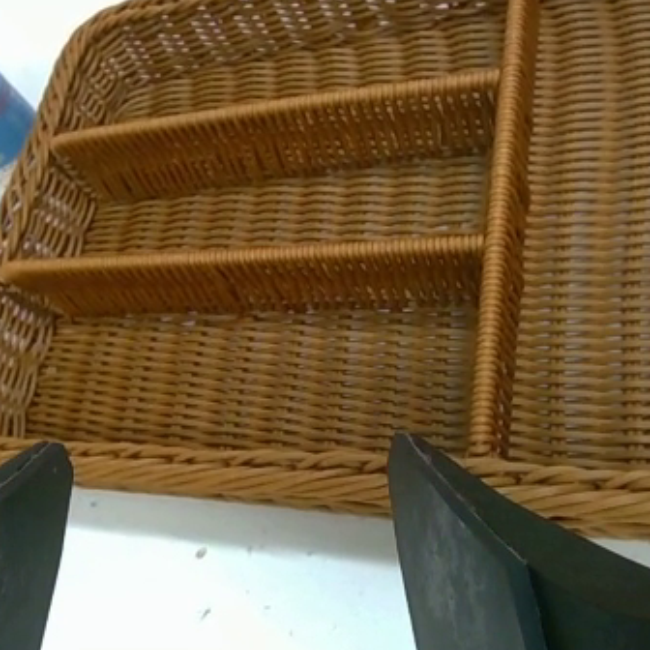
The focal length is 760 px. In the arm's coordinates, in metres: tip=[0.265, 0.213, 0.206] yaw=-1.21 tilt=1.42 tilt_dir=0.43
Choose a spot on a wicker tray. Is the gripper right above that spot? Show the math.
Wicker tray: pixel (269, 258)
Where the gripper would land: (443, 622)
Offset right in the image ≈ -0.042 m
Offset up in the image ≈ 0.147 m
Image right, in the arm's axes = (cos(yaw), sin(yaw)) = (cos(-1.21), sin(-1.21)) = (0.353, -0.936)
Image up, in the arm's axes = (-sin(yaw), cos(yaw)) = (0.936, 0.353)
Move = offset right × image right + offset up × image up = -0.042 × (0.353, -0.936) + 0.147 × (0.936, 0.353) = (0.123, 0.091) m
Goal = tip + move = (0.265, 0.213) + (0.123, 0.091) = (0.388, 0.304) m
Distance to move = √(0.123² + 0.091²) = 0.153 m
Lined up (within 0.02 m)? 0.153 ≥ 0.02, so no
